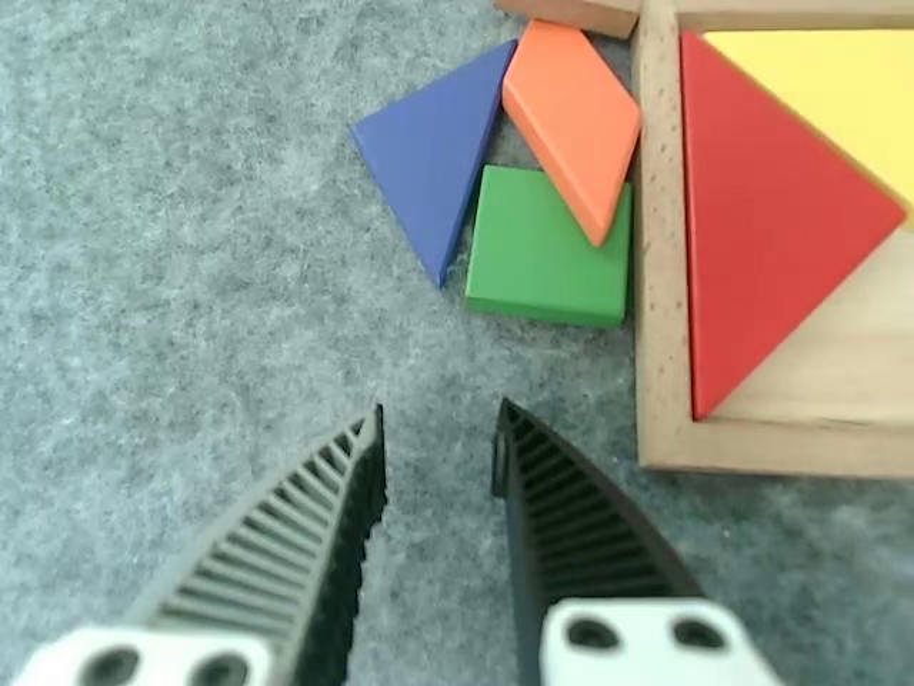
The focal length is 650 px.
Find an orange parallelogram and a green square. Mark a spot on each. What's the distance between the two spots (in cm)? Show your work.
Orange parallelogram: pixel (573, 117), depth ≈ 14.6 cm
Green square: pixel (550, 263), depth ≈ 14.0 cm
Offset across the image ≈ 3.4 cm
Depth offset = 14.6 - 14.0 = 0.6 cm
Total distance = √(offset across the image² + depth offset²) = √(3.4² + 0.6²) = 3.5 cm
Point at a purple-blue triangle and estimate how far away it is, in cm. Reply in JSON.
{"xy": [427, 150], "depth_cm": 15.0}
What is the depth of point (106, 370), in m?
0.15
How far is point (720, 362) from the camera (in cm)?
12.9
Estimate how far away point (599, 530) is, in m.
0.10
